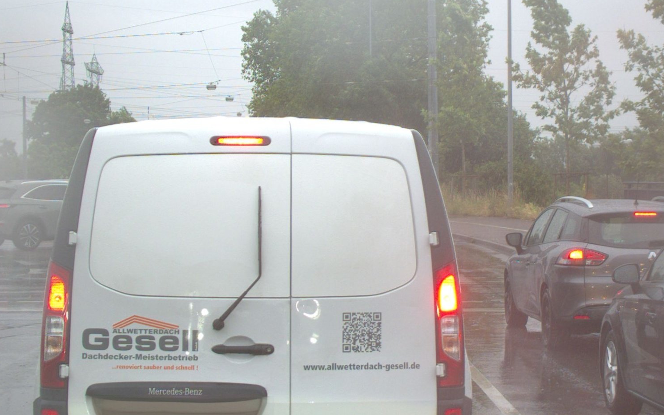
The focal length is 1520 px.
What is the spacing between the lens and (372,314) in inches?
228

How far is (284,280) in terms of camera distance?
576 cm

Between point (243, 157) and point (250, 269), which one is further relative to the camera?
point (243, 157)

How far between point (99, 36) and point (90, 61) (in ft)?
0.33

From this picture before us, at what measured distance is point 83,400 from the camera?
578cm

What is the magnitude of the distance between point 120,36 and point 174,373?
1281mm

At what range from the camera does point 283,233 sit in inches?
228

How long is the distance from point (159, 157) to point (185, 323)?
647mm

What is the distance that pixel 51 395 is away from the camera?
18.9 feet

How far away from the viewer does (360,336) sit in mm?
5776

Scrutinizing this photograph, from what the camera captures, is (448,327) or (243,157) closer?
(448,327)

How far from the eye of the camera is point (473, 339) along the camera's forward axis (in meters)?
5.83

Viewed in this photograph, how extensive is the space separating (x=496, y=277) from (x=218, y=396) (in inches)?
45.1

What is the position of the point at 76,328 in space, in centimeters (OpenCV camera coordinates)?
(-97, 46, 580)

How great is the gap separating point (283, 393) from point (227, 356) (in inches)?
10.0

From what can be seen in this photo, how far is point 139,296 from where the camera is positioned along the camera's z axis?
578 centimetres

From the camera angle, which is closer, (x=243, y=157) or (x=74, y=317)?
(x=74, y=317)

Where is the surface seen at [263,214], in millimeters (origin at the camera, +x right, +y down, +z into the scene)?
(-261, 25, 5775)

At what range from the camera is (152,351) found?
579 centimetres

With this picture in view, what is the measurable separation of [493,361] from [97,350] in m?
1.51

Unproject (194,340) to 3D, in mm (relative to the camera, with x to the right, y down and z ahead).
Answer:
(-519, 500, 5767)
